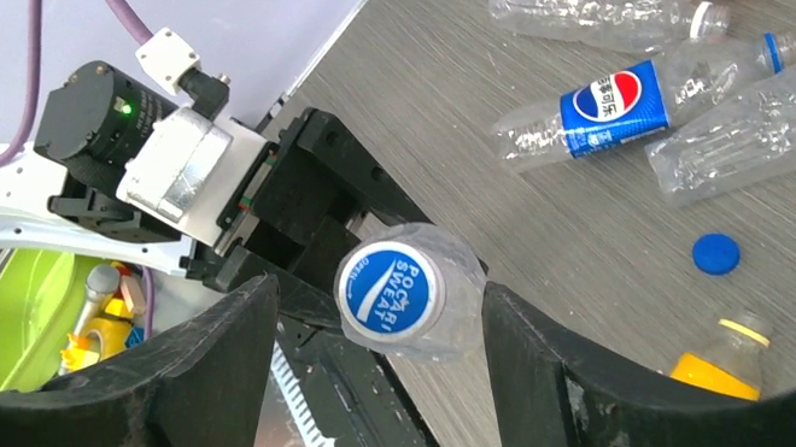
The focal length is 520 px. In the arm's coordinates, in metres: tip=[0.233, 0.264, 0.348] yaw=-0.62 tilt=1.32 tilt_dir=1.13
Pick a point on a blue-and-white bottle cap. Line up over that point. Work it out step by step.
Blue-and-white bottle cap: pixel (390, 292)
Going straight down, the gripper lands at: (376, 289)
Error right in the image ≈ 0.004 m
Error up in the image ≈ -0.001 m
Image right, in the arm's axes = (cos(yaw), sin(yaw)) = (cos(-0.62), sin(-0.62)) = (0.814, -0.581)
Image up, in the arm's axes = (-sin(yaw), cos(yaw)) = (0.581, 0.814)
Move = error right * image right + error up * image up = 0.004 * (0.814, -0.581) + (-0.001) * (0.581, 0.814) = (0.003, -0.003) m
New position = tip + move = (0.233, 0.264) + (0.003, -0.003) = (0.236, 0.261) m
Distance to move = sqrt(0.003^2 + (-0.003)^2) = 0.004 m
Lined up before moving (within 0.02 m)? 0.004 < 0.02, so yes
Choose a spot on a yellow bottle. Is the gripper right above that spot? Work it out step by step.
Yellow bottle: pixel (720, 368)
Going straight down, the gripper lands at: (376, 289)
Error right in the image ≈ 0.066 m
Error up in the image ≈ 0.004 m
Image right, in the arm's axes = (cos(yaw), sin(yaw)) = (cos(-0.62), sin(-0.62)) = (0.814, -0.581)
Image up, in the arm's axes = (-sin(yaw), cos(yaw)) = (0.581, 0.814)
Move = error right * image right + error up * image up = 0.066 * (0.814, -0.581) + 0.004 * (0.581, 0.814) = (0.056, -0.035) m
New position = tip + move = (0.233, 0.264) + (0.056, -0.035) = (0.289, 0.229) m
Distance to move = sqrt(0.056^2 + (-0.035)^2) = 0.066 m
Lined up (within 0.02 m)? 0.066 >= 0.02, so no
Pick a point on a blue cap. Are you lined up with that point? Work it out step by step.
Blue cap: pixel (717, 250)
Going straight down, the gripper lands at: (376, 289)
Error right in the image ≈ 0.078 m
Error up in the image ≈ 0.092 m
Image right, in the arm's axes = (cos(yaw), sin(yaw)) = (cos(-0.62), sin(-0.62)) = (0.814, -0.581)
Image up, in the arm's axes = (-sin(yaw), cos(yaw)) = (0.581, 0.814)
Move = error right * image right + error up * image up = 0.078 * (0.814, -0.581) + 0.092 * (0.581, 0.814) = (0.117, 0.030) m
New position = tip + move = (0.233, 0.264) + (0.117, 0.030) = (0.350, 0.294) m
Distance to move = sqrt(0.117^2 + 0.030^2) = 0.121 m
Lined up (within 0.02 m)? 0.121 >= 0.02, so no
